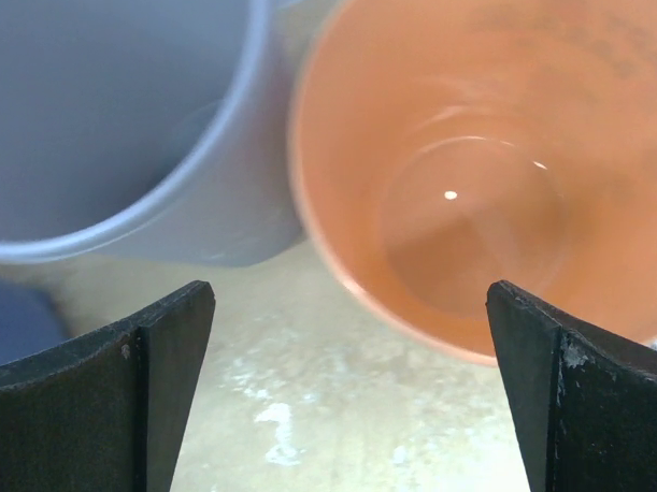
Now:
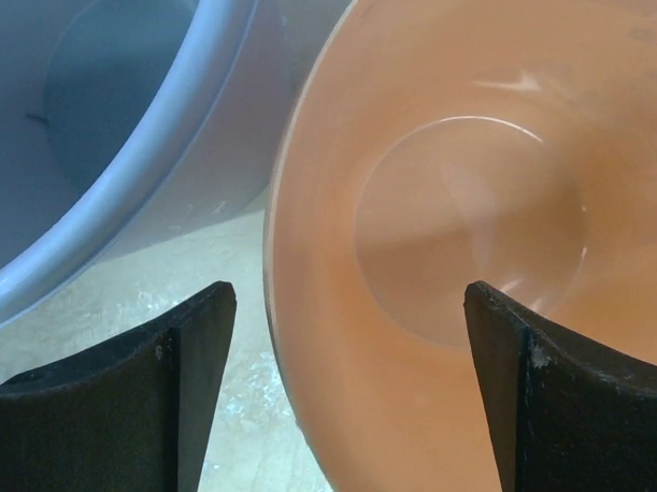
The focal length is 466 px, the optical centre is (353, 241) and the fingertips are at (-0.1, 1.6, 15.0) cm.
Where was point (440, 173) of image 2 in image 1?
[440, 183]
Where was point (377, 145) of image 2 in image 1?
[388, 171]
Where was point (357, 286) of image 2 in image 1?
[390, 277]
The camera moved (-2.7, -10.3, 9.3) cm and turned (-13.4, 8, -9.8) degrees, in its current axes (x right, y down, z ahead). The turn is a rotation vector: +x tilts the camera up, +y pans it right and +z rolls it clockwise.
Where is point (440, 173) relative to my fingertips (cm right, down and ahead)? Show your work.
Same point in image 1: (440, 183)
Lens distortion: small
Without the rotation = (440, 183) rotated by (13.4, -8, 9.8) degrees = (395, 80)
Shift in y = 80 - 173 = -93 px
Pixels from centre = 80 - 241 = -161 px
Depth = (focal length * move down - pixels from centre * move ahead) / shift = (466 * (-10.3) - (-161) * 9.3) / (-93) = (-4799.8 - (-1497.3)) / (-93) = -3302.5 / (-93) = 35.5 cm
Right of the camera = (x - centre x) * depth / focal length = (440 - 353) * 35.5 / 466 = 6.6 cm
Down from the camera = (y - centre y) * depth / focal length = (173 - 241) * 35.5 / 466 = -5.2 cm
Offset = (right, down, depth) - fingertips = (6.6, -5.2, 35.5) - (-0.1, 1.6, 15.0) = (6.7, -6.8, 20.5) cm
Would the fingertips close on that exact spot? no
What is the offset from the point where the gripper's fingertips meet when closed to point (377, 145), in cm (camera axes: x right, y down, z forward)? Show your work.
Same point in image 1: (388, 171)
Lens distortion: small
Without the rotation = (388, 171) rotated by (13.4, -8, 9.8) degrees = (345, 56)
Shift in y = 56 - 145 = -89 px
Pixels from centre = 56 - 241 = -185 px
Depth = (focal length * move down - pixels from centre * move ahead) / shift = (466 * (-10.3) - (-185) * 9.3) / (-89) = (-4799.8 - (-1720.5)) / (-89) = -3079.3 / (-89) = 34.6 cm
Right of the camera = (x - centre x) * depth / focal length = (377 - 353) * 34.6 / 466 = 1.8 cm
Down from the camera = (y - centre y) * depth / focal length = (145 - 241) * 34.6 / 466 = -7.1 cm
Offset = (right, down, depth) - fingertips = (1.8, -7.1, 34.6) - (-0.1, 1.6, 15.0) = (1.9, -8.7, 19.6) cm
Would the fingertips close on that exact spot? no
